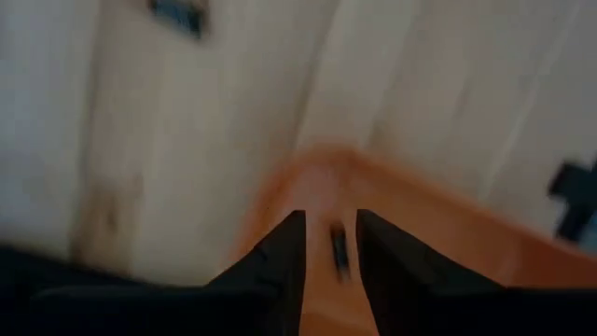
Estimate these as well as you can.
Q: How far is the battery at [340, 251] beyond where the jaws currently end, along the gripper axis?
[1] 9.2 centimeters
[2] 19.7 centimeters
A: [1] 9.2 centimeters
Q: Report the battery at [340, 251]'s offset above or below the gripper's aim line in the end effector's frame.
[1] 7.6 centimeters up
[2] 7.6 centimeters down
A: [2] 7.6 centimeters down
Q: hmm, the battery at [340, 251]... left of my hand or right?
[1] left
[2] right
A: [2] right
